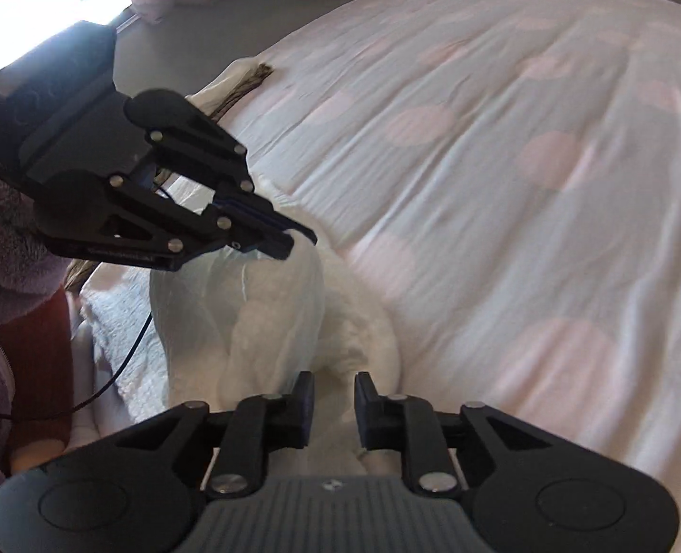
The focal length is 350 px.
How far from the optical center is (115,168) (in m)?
0.144

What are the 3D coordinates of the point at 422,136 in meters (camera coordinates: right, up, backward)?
(0.081, 0.140, -0.328)

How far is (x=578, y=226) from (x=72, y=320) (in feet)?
2.095

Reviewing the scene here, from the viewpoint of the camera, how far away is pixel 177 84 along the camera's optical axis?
141.5cm

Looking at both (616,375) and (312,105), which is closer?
(616,375)

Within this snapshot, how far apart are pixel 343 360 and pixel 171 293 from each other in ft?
0.325

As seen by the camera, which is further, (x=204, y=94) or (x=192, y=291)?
(x=204, y=94)

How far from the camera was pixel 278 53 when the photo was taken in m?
0.801

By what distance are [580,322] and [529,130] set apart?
0.194 m

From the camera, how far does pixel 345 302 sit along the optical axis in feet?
0.646

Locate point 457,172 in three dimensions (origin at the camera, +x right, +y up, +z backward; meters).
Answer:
(0.099, 0.088, -0.281)

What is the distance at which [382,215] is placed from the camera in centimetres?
28.8

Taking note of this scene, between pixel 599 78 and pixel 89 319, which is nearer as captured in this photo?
pixel 599 78

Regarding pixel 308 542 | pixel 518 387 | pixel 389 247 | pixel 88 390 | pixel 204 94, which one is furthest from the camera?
pixel 204 94

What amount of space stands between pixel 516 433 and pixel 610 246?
190 millimetres

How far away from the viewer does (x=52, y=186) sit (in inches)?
4.74

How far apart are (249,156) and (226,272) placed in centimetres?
33.4

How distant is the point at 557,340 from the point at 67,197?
0.857ft

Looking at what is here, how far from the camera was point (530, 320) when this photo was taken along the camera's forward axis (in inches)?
7.38

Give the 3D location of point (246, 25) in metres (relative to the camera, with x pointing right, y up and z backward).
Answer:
(-0.473, 1.298, -1.450)

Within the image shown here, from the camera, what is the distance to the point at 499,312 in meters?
0.200

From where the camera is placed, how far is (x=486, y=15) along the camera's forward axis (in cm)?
47.7

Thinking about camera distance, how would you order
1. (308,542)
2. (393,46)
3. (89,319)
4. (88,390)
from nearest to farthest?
(308,542), (88,390), (89,319), (393,46)
